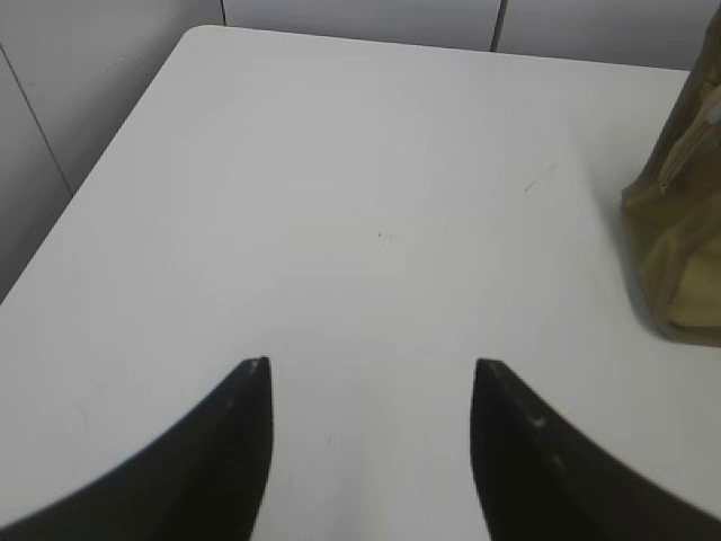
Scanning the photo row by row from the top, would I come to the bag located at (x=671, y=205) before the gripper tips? Yes.
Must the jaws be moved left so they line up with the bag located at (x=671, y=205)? No.
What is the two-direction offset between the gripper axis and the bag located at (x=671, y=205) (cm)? Shift 23.4 centimetres to the right and 4.8 centimetres down.
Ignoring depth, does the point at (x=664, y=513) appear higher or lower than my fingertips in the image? In the image, the point at (x=664, y=513) appears lower than the fingertips.
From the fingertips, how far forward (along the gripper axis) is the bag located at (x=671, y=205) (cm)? 31.3 centimetres along the approach axis.
